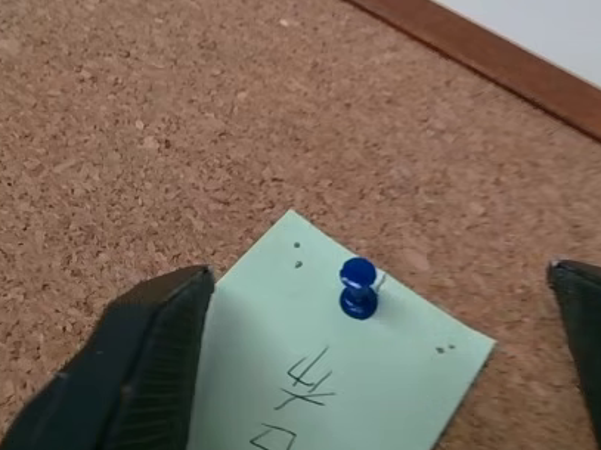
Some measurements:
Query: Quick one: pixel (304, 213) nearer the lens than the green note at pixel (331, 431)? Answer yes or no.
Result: No.
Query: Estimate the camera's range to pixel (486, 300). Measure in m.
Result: 0.115
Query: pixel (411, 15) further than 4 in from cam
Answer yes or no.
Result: Yes.
